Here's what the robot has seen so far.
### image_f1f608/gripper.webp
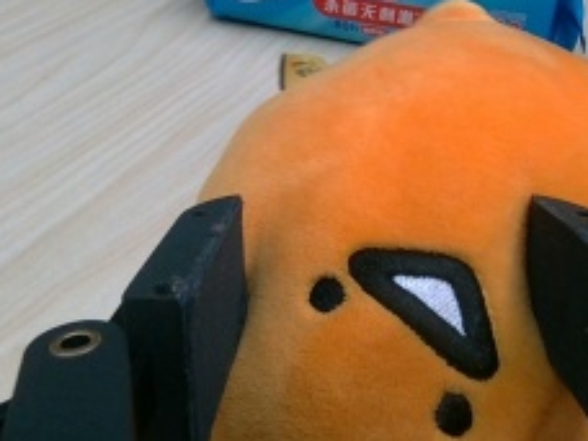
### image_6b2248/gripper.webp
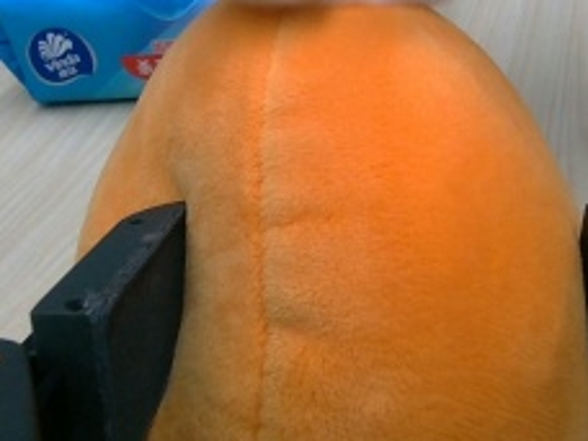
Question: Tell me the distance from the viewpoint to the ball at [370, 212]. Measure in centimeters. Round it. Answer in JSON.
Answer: {"result_cm": 7}

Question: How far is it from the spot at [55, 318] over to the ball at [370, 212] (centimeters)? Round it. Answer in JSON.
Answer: {"result_cm": 4}

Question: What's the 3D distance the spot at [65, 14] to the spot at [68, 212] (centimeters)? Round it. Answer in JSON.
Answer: {"result_cm": 9}

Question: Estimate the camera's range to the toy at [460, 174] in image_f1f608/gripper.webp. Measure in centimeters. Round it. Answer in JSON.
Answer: {"result_cm": 9}

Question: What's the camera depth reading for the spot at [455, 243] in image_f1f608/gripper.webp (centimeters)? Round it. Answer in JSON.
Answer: {"result_cm": 9}

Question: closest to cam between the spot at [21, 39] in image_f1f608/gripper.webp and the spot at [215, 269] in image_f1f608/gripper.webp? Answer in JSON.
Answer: {"result": "spot at [215, 269] in image_f1f608/gripper.webp"}

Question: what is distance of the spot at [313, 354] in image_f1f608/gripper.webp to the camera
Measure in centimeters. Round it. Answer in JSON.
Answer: {"result_cm": 8}

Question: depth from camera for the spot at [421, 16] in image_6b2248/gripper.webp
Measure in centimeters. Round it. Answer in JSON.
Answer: {"result_cm": 10}

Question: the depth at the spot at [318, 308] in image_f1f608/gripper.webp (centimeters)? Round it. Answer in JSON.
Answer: {"result_cm": 9}

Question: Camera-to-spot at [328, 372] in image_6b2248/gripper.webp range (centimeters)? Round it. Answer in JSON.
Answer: {"result_cm": 7}

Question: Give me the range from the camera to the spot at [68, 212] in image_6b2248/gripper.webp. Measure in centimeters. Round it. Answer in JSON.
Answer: {"result_cm": 25}

